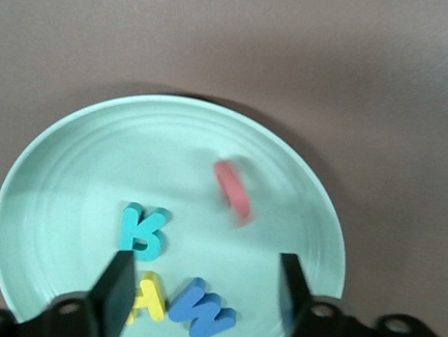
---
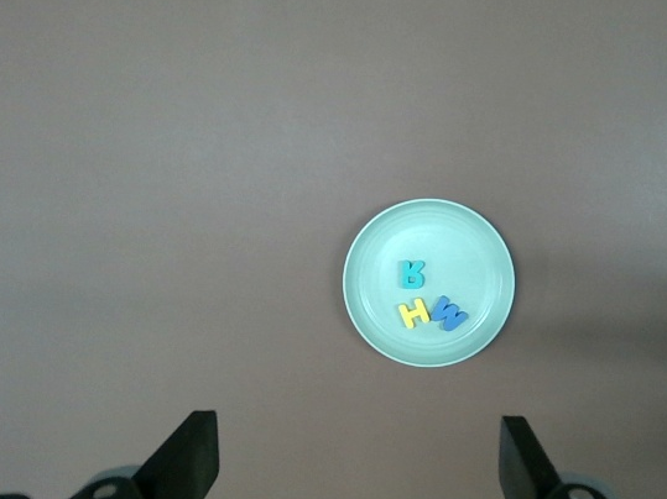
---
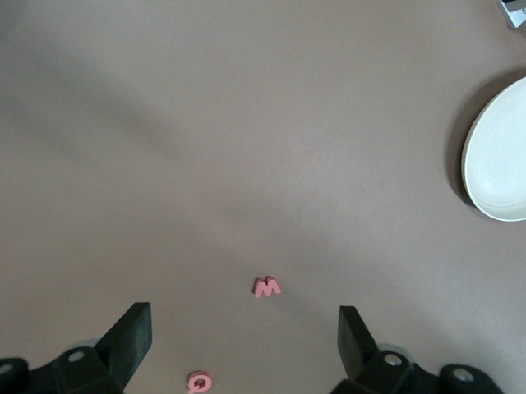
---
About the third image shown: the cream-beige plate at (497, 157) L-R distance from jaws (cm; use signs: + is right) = 33.1
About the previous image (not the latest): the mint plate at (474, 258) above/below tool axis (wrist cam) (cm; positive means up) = 2.6
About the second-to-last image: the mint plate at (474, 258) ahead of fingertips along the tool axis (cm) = 41.1
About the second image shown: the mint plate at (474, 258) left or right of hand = right
